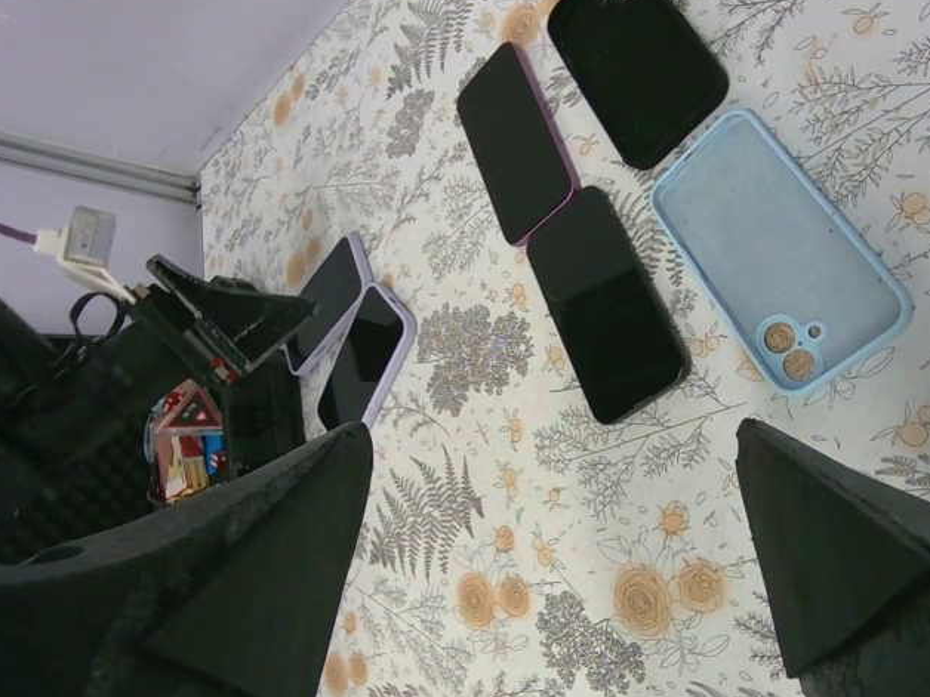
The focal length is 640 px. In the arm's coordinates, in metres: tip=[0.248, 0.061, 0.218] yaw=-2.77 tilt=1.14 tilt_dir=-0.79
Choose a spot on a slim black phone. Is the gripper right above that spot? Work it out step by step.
Slim black phone: at (625, 352)
Spot straight below the gripper: (848, 425)
Offset right in the picture ≈ -0.124 m
Offset up in the picture ≈ 0.045 m
Picture right, in the arm's axes = (cos(yaw), sin(yaw)) = (cos(-2.77), sin(-2.77)) = (-0.932, -0.363)
Picture up, in the arm's axes = (-sin(yaw), cos(yaw)) = (0.363, -0.932)
Move = offset right × picture right + offset up × picture up = -0.124 × (-0.932, -0.363) + 0.045 × (0.363, -0.932) = (0.132, 0.003) m
Target = tip + move = (0.248, 0.061) + (0.132, 0.003) = (0.380, 0.064) m
Length of the move = √(0.132² + 0.003²) = 0.132 m
Lined up (within 0.02 m)? 0.132 ≥ 0.02, so no
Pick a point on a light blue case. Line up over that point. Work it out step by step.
Light blue case: at (787, 265)
Spot straight below the gripper: (848, 425)
Offset right in the picture ≈ -0.025 m
Offset up in the picture ≈ 0.083 m
Picture right, in the arm's axes = (cos(yaw), sin(yaw)) = (cos(-2.77), sin(-2.77)) = (-0.932, -0.363)
Picture up, in the arm's axes = (-sin(yaw), cos(yaw)) = (0.363, -0.932)
Move = offset right × picture right + offset up × picture up = -0.025 × (-0.932, -0.363) + 0.083 × (0.363, -0.932) = (0.053, -0.068) m
Target = tip + move = (0.248, 0.061) + (0.053, -0.068) = (0.301, -0.007) m
Length of the move = √(0.053² + (-0.068)²) = 0.086 m
Already lined up (within 0.02 m)? 0.086 ≥ 0.02, so no
